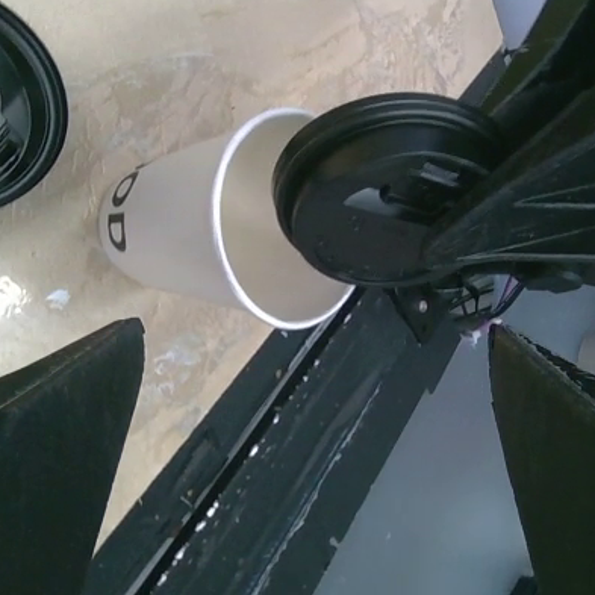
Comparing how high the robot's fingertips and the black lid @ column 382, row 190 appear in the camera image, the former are lower.
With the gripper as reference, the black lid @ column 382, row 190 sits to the right.
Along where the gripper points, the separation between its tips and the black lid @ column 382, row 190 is 61 mm.
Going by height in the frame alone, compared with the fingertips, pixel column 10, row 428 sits lower.
